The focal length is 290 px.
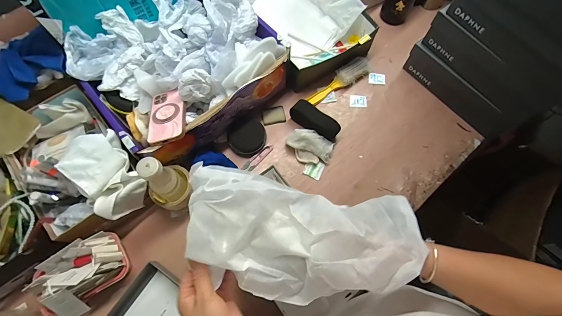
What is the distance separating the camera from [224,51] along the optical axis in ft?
2.026

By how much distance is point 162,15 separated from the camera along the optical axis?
587 mm

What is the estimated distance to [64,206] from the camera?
22.61 inches

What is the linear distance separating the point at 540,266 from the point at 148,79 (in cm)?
72.3

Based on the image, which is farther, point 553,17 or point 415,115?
point 415,115

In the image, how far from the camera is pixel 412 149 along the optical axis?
2.346 feet

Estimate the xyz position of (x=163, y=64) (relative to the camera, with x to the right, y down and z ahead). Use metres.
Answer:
(-0.247, -0.196, 0.603)

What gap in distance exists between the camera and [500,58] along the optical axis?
0.581m

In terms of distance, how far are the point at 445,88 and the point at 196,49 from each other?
0.615 metres

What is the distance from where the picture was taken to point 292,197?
376 mm

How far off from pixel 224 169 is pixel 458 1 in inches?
22.80

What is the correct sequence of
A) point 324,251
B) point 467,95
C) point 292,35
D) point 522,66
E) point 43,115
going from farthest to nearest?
point 292,35 → point 467,95 → point 43,115 → point 522,66 → point 324,251

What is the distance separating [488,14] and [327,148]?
15.97 inches

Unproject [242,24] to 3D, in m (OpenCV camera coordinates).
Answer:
(-0.084, -0.289, 0.621)

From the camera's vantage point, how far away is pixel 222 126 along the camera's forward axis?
2.253ft

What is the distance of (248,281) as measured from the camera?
1.177ft

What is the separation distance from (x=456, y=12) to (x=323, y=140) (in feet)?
1.253

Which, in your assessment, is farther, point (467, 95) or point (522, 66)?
point (467, 95)

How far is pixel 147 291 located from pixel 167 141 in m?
0.315

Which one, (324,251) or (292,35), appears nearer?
(324,251)

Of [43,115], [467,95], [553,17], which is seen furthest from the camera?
[467,95]

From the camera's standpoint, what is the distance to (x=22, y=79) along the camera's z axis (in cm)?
60.6

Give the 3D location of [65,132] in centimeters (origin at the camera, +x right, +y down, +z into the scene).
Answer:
(-49.5, -5.8, 66.0)
